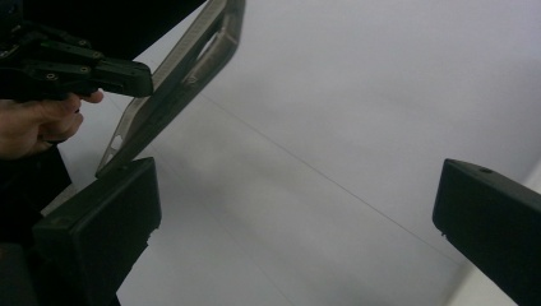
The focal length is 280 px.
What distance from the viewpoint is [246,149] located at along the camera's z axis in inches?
11.41

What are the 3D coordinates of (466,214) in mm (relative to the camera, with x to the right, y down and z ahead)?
(57, 18, 80)

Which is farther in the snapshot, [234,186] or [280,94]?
[280,94]

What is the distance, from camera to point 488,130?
21.3 centimetres

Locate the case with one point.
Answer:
(185,70)

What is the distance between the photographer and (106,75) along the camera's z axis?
21.6 centimetres

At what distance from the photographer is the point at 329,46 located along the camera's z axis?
1.101 feet

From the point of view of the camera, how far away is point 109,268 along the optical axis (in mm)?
65

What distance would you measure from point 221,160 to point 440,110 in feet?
0.693

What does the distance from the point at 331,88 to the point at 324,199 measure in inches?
5.05

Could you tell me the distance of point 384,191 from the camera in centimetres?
21.5

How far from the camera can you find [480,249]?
0.076m

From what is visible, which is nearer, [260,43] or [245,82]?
[245,82]

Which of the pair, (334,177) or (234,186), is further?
(234,186)

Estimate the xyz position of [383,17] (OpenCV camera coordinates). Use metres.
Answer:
(0.136, -0.163, 0.331)

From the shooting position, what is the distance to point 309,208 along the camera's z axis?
0.229 metres

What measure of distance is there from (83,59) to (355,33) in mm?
284

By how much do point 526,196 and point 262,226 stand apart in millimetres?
189
